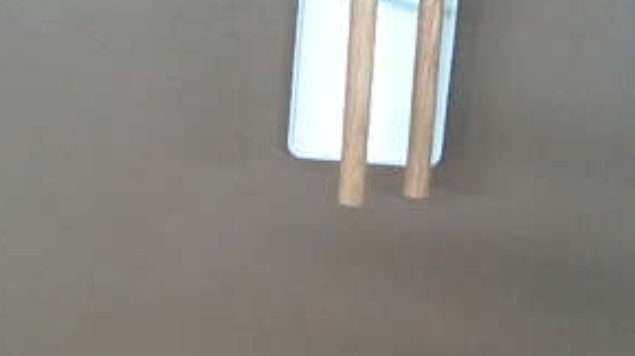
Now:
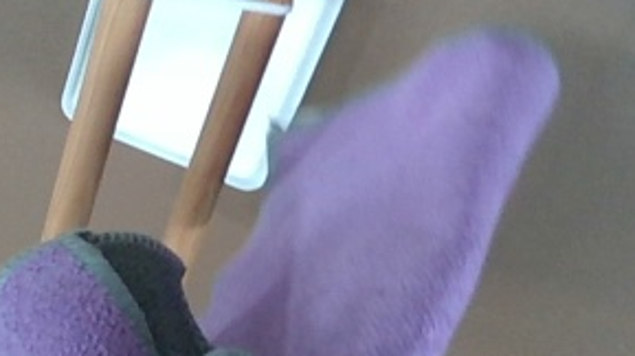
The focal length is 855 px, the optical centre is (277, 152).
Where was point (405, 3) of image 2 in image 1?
[494, 6]
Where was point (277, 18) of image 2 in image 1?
out of view
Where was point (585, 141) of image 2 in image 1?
out of view
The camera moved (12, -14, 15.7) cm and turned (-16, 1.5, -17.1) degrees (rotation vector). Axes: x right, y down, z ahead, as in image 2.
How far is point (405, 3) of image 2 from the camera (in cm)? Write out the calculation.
Match in image 1: (494, 6)
Lens distortion: small
With the camera's turn undone = (494, 6) rotated by (16, -1.5, 17.1) degrees = (560, -177)
Disparity in y = -177 - 3 = -180 px
Pixels from centre = -177 - 152 = -329 px
Depth = (focal length · move down - pixels from centre · move ahead) / disparity = (855 · (-14) - (-329) · 15.7) / (-180) = (-11970 - (-5165.3)) / (-180) = -6804.7 / (-180) = 37.8 cm
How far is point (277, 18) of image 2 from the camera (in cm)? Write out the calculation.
Match in image 1: out of view, so can't triangulate
Estimated depth ≈ 27.9 cm
